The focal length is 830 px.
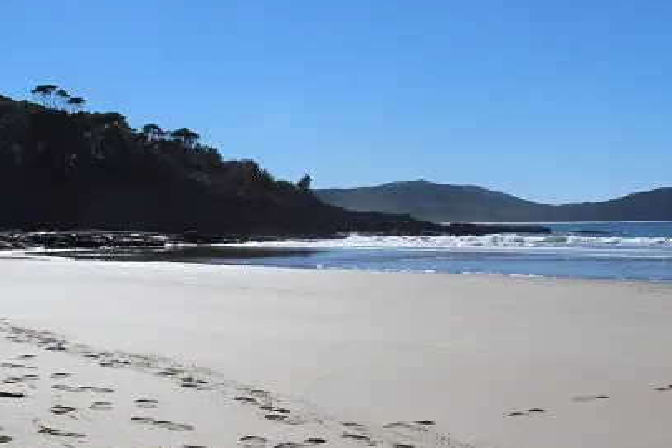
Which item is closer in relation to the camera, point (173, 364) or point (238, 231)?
point (173, 364)

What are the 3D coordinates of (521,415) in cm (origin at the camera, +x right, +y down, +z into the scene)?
(107, 110, 477)

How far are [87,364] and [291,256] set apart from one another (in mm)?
27365

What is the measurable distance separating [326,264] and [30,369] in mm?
20470

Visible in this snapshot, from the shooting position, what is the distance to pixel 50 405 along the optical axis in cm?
461

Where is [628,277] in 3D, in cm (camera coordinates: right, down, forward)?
(655, 121, 1865)

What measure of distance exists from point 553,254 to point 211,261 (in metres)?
13.6

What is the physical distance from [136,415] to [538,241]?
45174 millimetres

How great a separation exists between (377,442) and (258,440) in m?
0.58

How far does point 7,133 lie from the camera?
2946 inches

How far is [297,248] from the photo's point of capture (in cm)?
4431

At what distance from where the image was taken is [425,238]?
67.3 m

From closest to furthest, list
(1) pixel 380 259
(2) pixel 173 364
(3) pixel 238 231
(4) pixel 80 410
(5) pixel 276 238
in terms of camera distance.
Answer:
(4) pixel 80 410 < (2) pixel 173 364 < (1) pixel 380 259 < (5) pixel 276 238 < (3) pixel 238 231

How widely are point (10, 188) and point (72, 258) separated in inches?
1758

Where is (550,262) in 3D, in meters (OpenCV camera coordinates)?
(6.67, 1.22, 25.89)

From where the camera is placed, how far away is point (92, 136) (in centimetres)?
7900

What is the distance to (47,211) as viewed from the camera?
69188 mm

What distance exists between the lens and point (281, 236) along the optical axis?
7052 centimetres

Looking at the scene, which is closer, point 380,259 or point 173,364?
point 173,364

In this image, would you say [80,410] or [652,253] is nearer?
[80,410]

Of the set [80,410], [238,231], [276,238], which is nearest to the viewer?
[80,410]

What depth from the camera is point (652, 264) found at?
79.8 feet

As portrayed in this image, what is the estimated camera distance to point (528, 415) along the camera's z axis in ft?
15.6
